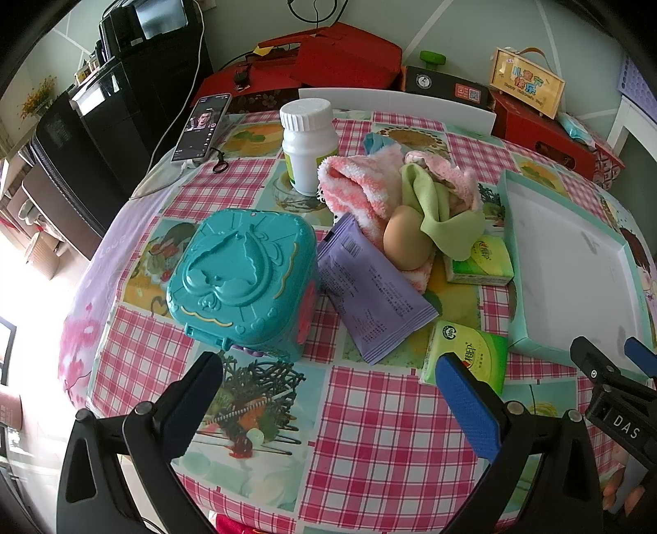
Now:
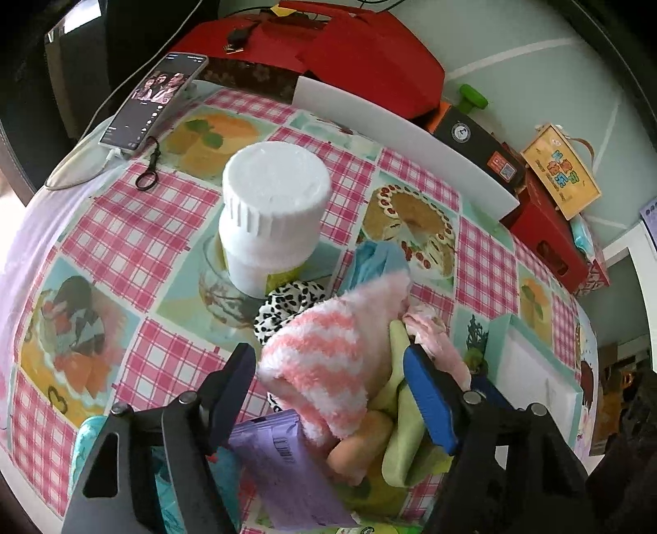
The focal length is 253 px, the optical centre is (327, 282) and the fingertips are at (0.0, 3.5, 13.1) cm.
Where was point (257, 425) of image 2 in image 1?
[329, 244]
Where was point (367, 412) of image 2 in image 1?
[399, 204]
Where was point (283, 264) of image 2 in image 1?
[322, 149]
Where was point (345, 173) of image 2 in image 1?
[352, 130]
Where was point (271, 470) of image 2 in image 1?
[346, 281]
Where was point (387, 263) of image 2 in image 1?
[383, 142]
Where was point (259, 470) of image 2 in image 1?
[338, 288]
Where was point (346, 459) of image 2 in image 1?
[395, 230]
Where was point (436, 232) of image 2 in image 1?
[429, 144]
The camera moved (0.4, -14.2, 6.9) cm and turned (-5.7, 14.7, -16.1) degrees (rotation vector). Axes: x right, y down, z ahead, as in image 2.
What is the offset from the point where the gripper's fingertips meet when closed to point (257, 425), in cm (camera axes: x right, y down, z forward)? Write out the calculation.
In image 1: (329, 244)
Lens distortion: too large to triangulate
Estimated depth ≈ 12.8 cm
Right of the camera ≈ -4.1 cm
Down from the camera ≈ 8.4 cm
Offset = (right, down, depth) − fingertips = (-4.1, 8.4, 12.8) − (0.0, 3.5, 13.1) = (-4.1, 4.9, -0.3) cm
Would closing now pinch that exact spot? no
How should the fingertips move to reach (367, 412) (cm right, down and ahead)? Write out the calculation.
In image 1: (399, 204)
Lens distortion: too large to triangulate
Estimated depth ≈ 12.7 cm
Right of the camera ≈ 2.3 cm
Down from the camera ≈ 7.3 cm
Offset = (right, down, depth) − fingertips = (2.3, 7.3, 12.7) − (0.0, 3.5, 13.1) = (2.3, 3.8, -0.4) cm
Would closing now pinch that exact spot? no
